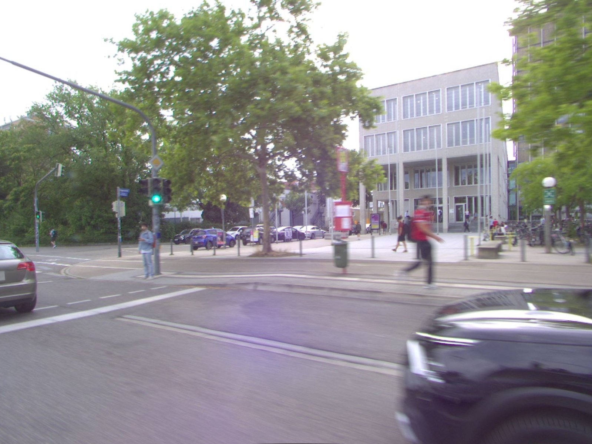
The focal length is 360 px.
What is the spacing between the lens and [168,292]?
9046 mm

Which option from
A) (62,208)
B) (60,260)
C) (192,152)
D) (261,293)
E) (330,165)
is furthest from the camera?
(62,208)

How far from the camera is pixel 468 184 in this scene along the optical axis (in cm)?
4907

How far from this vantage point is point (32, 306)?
22.7 feet

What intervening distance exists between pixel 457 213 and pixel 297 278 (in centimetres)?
5128

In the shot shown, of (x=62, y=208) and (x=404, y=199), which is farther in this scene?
(x=404, y=199)

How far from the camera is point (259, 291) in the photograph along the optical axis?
867cm

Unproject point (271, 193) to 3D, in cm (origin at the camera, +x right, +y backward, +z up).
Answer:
(-133, -1964, 146)

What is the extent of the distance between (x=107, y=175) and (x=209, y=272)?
86.5ft

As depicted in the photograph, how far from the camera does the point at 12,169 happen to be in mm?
42576

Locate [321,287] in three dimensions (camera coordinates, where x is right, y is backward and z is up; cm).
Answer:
(56, -801, -139)

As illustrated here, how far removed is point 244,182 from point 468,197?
127ft

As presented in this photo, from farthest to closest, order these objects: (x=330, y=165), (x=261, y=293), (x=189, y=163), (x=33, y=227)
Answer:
(x=33, y=227) → (x=189, y=163) → (x=330, y=165) → (x=261, y=293)

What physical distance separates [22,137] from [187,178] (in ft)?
94.4

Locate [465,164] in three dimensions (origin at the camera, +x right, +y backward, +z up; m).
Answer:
(22.96, -49.23, 7.46)

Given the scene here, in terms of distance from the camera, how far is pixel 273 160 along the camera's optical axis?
17761 mm

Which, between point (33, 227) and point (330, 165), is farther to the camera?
point (33, 227)

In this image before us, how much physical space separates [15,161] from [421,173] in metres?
53.9

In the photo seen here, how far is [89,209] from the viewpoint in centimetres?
3591

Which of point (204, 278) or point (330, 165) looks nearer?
point (204, 278)

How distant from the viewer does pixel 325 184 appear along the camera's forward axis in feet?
46.8

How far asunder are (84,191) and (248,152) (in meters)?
27.5

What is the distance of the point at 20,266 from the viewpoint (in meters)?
6.42
